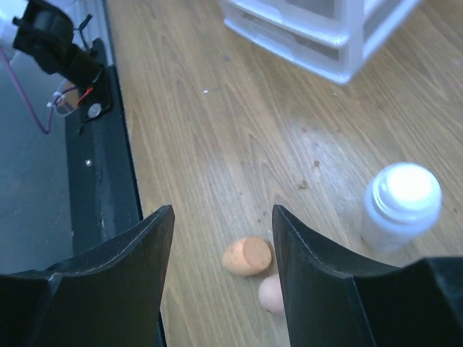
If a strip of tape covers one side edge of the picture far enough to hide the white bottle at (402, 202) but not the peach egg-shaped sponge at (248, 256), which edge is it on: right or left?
right

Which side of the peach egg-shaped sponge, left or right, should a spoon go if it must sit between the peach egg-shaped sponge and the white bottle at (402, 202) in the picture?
right

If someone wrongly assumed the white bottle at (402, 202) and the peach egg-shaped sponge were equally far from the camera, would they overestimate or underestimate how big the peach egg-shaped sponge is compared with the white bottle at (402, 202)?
underestimate

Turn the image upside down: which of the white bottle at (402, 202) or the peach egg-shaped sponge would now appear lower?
the white bottle

